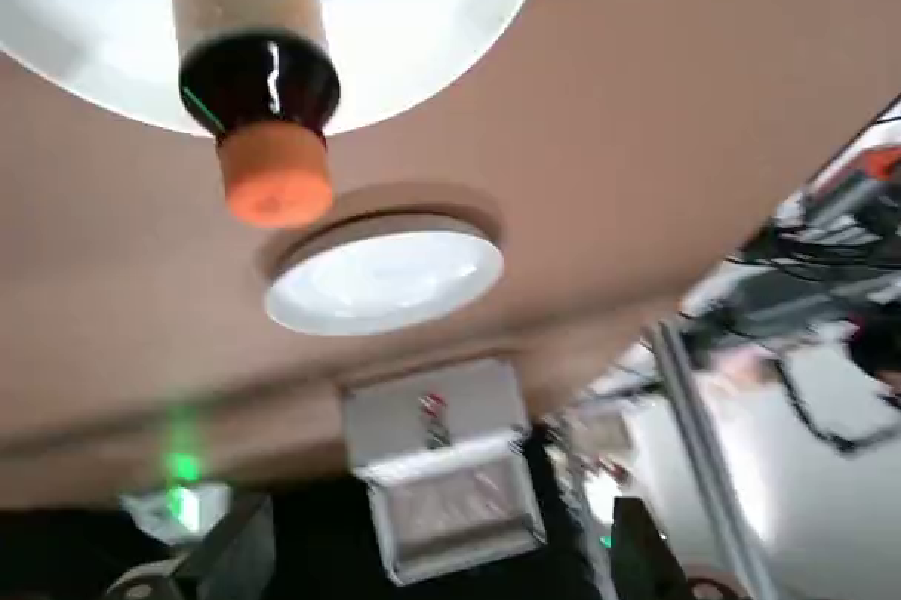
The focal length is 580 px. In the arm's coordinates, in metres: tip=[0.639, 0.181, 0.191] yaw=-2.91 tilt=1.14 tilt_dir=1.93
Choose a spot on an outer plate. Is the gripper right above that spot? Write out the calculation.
Outer plate: pixel (409, 21)
Going straight down, the gripper lands at: (322, 11)
Gap right in the picture ≈ 0.031 m
Gap up in the picture ≈ -0.010 m
Picture right, in the arm's axes = (cos(yaw), sin(yaw)) = (cos(-2.91), sin(-2.91)) = (-0.973, -0.230)
Picture up, in the arm's axes = (-sin(yaw), cos(yaw)) = (0.230, -0.973)
Move = gap right · picture right + gap up · picture up = 0.031 · (-0.973, -0.230) + (-0.010) · (0.230, -0.973) = (-0.032, 0.003) m
Target = tip + move = (0.639, 0.181) + (-0.032, 0.003) = (0.607, 0.184) m
Distance to move = √((-0.032)² + 0.003²) = 0.032 m
Lined up (within 0.02 m)? 0.032 ≥ 0.02, so no
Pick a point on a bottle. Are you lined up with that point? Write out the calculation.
Bottle: pixel (258, 80)
Going straight down, the gripper lands at: (322, 11)
Gap right in the picture ≈ -0.015 m
Gap up in the picture ≈ 0.054 m, ignoring height (the point only appears below the landing spot because of the viewpoint)
Picture right, in the arm's axes = (cos(yaw), sin(yaw)) = (cos(-2.91), sin(-2.91)) = (-0.973, -0.230)
Picture up, in the arm's axes = (-sin(yaw), cos(yaw)) = (0.230, -0.973)
Move = gap right · picture right + gap up · picture up = -0.015 · (-0.973, -0.230) + 0.054 · (0.230, -0.973) = (0.027, -0.049) m
Target = tip + move = (0.639, 0.181) + (0.027, -0.049) = (0.666, 0.132) m
Distance to move = √(0.027² + (-0.049)²) = 0.056 m
Lined up (within 0.02 m)? 0.056 ≥ 0.02, so no
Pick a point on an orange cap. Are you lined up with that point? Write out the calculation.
Orange cap: pixel (274, 169)
Going straight down, the gripper lands at: (322, 11)
Gap right in the picture ≈ -0.017 m
Gap up in the picture ≈ 0.044 m, ignoring height (the point only appears below the landing spot because of the viewpoint)
Picture right, in the arm's axes = (cos(yaw), sin(yaw)) = (cos(-2.91), sin(-2.91)) = (-0.973, -0.230)
Picture up, in the arm's axes = (-sin(yaw), cos(yaw)) = (0.230, -0.973)
Move = gap right · picture right + gap up · picture up = -0.017 · (-0.973, -0.230) + 0.044 · (0.230, -0.973) = (0.027, -0.039) m
Target = tip + move = (0.639, 0.181) + (0.027, -0.039) = (0.666, 0.142) m
Distance to move = √(0.027² + (-0.039)²) = 0.047 m
Lined up (within 0.02 m)? 0.047 ≥ 0.02, so no
